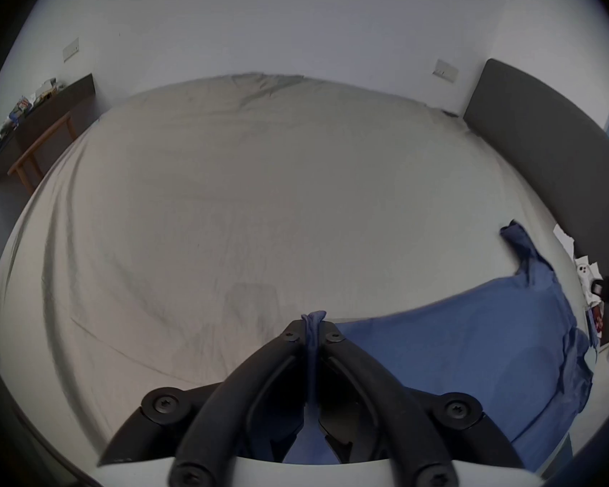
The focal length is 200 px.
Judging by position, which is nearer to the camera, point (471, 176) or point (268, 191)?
point (268, 191)

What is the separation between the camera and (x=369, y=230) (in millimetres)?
255

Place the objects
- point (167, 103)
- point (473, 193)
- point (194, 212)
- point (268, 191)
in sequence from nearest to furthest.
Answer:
point (194, 212) < point (268, 191) < point (473, 193) < point (167, 103)

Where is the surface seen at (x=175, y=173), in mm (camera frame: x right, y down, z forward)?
(-214, -112, 282)

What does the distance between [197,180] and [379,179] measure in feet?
0.973

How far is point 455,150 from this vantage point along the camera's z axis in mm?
491

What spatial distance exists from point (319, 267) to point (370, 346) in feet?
0.318

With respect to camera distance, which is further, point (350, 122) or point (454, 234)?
point (350, 122)

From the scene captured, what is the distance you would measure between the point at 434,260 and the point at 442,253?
2.4 cm

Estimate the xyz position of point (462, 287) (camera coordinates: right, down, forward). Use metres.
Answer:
(0.211, 0.063, 0.218)

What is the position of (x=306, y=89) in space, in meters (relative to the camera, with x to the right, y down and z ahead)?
(0.000, -0.567, 0.615)

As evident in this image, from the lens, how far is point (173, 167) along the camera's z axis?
0.291 metres

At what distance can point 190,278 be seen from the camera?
19.3 centimetres

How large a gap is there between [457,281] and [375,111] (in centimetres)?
59.5

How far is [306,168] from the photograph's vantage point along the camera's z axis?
0.316 metres

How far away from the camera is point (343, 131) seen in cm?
41.7

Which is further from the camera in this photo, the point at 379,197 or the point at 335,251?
the point at 379,197

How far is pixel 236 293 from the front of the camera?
0.631 feet

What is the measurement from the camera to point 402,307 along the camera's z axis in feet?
0.654

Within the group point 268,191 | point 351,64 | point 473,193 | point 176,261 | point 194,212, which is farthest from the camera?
point 351,64

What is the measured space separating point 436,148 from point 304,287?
21.64 inches

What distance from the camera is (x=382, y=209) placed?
0.281 m

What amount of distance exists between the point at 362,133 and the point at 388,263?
35.0 centimetres
